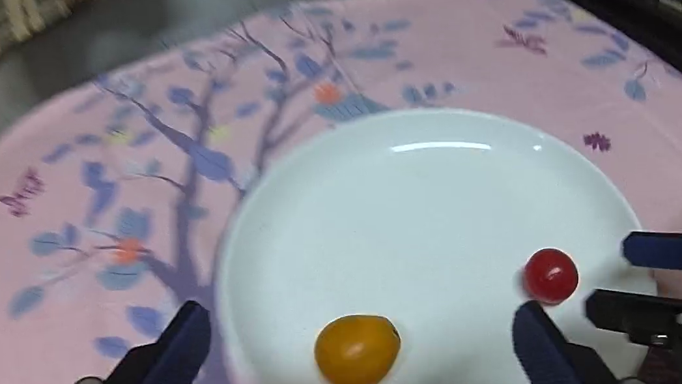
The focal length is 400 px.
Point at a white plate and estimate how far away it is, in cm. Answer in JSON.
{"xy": [411, 218], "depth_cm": 26.7}
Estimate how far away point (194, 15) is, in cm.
82.8
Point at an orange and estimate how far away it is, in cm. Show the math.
Location: (357, 350)
Edge pixels: (314, 353), (397, 353)
Size in the image = 397 − 314 = 83 px
Real size ≈ 3.9 cm
Distance from the camera = focal length × real size / size in the image = 400 × 3.9 / 83 = 18.8 cm
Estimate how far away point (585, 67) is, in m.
0.389
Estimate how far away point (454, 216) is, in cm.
26.5
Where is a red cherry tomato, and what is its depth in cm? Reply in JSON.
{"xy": [552, 280], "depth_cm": 19.9}
